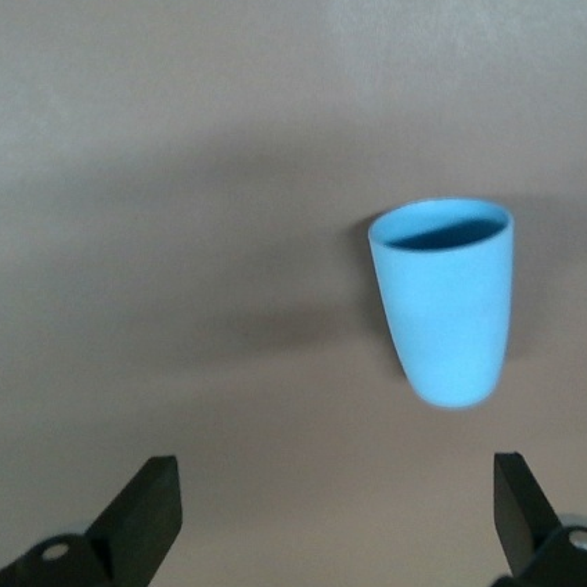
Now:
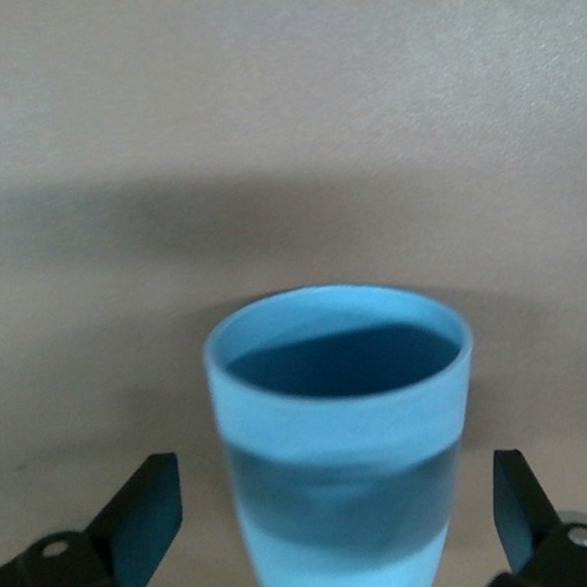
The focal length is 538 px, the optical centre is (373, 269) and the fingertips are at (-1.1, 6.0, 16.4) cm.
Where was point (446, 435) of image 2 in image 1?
[498, 288]
